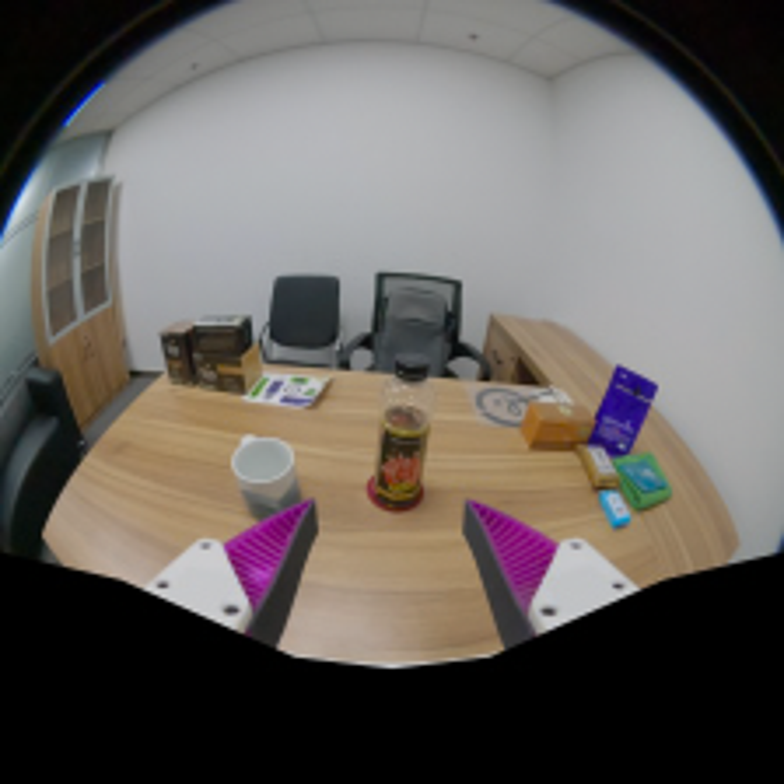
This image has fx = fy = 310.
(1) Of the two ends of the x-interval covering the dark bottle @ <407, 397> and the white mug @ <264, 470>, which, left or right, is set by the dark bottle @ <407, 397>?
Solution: Right.
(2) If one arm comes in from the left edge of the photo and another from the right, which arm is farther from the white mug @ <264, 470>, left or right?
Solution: Right.
